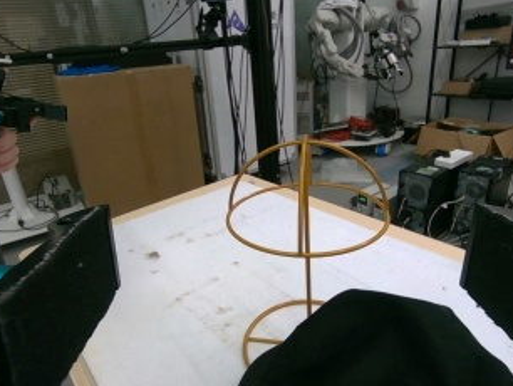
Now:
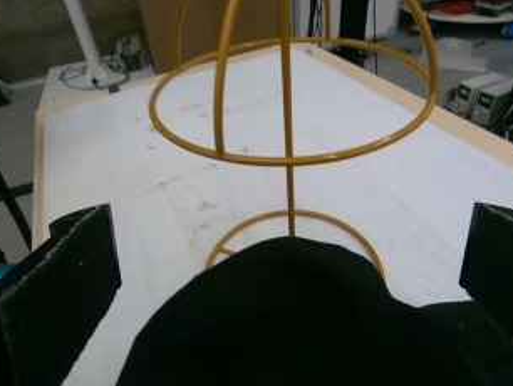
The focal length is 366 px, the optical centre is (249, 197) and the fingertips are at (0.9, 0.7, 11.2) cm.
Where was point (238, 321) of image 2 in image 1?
[341, 338]
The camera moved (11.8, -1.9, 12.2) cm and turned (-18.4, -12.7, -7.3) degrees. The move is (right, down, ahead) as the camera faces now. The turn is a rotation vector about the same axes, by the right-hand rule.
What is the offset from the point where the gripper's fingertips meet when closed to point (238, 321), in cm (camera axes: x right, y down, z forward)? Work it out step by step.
Same point in image 1: (341, 338)
Lens distortion: small
With the camera's turn undone = (341, 338) rotated by (18.4, 12.7, 7.3) degrees = (412, 235)
Parallax in x = 412 - 238 = 174 px
Pixels from centre = 412 - 249 = 163 px
Depth = (focal length * move right - pixels from centre * move ahead) / parallax = (366 * 11.8 - 163 * 12.2) / 174 = (4318.8 - 1988.6) / 174 = 2330.2 / 174 = 13.4 cm
Right of the camera = (x - centre x) * depth / focal length = (238 - 249) * 13.4 / 366 = -0.4 cm
Down from the camera = (y - centre y) * depth / focal length = (321 - 197) * 13.4 / 366 = 4.5 cm
From the fingertips = (right, down, depth) - fingertips = (-0.4, 4.5, 13.4) - (0.9, 0.7, 11.2) = (-1.3, 3.8, 2.2) cm
If I closed now, would that point be between the fingertips? no
